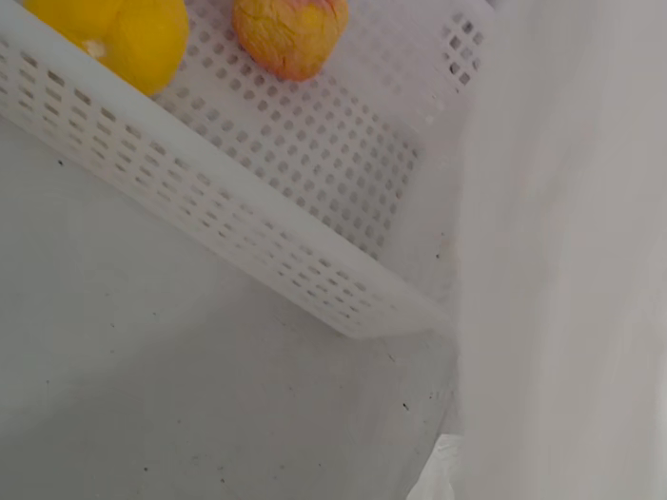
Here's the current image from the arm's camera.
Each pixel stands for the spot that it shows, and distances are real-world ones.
**Question:** how far away is the point at [124, 226] from the point at [297, 132]
**Answer:** 138 millimetres

**Question:** Need depth of the point at [123, 134] from the camera.
**Answer:** 321 millimetres

**Question:** When you look at this picture and think about how far things are from the camera, which would you say is nearer, the point at [297, 132] or the point at [55, 136]?
**Answer:** The point at [55, 136]

**Question:** If I'm looking through this camera, how far away is the point at [124, 226]?
**Answer:** 371 millimetres

**Question:** Estimate the true distance between the point at [9, 92] and the point at [376, 45].
**Answer:** 247 millimetres

**Question:** Camera-wise, the point at [212, 270] or the point at [376, 45], which is closer?
**Answer:** The point at [212, 270]

**Question:** Can you tell how far the point at [9, 92] is from the camera?
**Answer:** 339 millimetres

